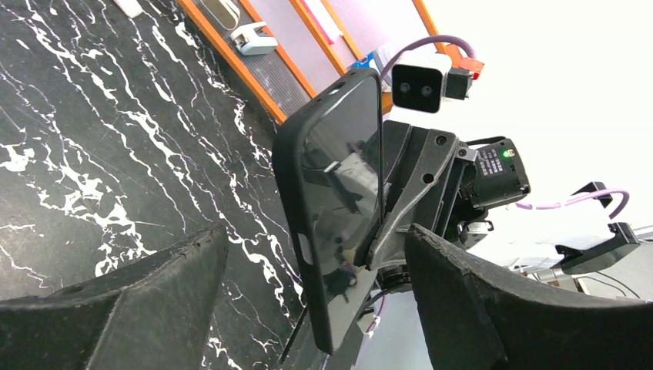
The spot at 330,49 and the case seen at 291,169: which is further from the camera? the spot at 330,49
How far does the camera sit from the spot at 583,121? A rough figure will do. Write numbers in words. six hundred twenty-one millimetres
Is the spot at 159,267 less than 120 millimetres out from the lens? yes
